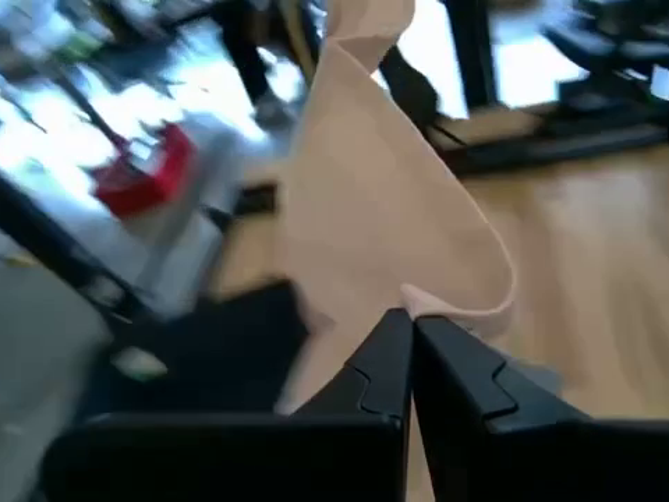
- pixel 421,329 depth from viewpoint: 9.2 centimetres
- 3D distance between pixel 421,329 and pixel 155,194: 278.8 centimetres
- deeper object, pixel 186,392 vs pixel 611,272: pixel 186,392
- pixel 527,293 range from camera: 54.6 centimetres
- range pixel 251,328 to pixel 527,293: 34.4 centimetres
- camera-nearest of pixel 251,328 and pixel 155,194: pixel 251,328
- Distance (pixel 413,77, pixel 186,392): 53.7 centimetres
- pixel 413,77 distance from viewpoint: 63.2 centimetres
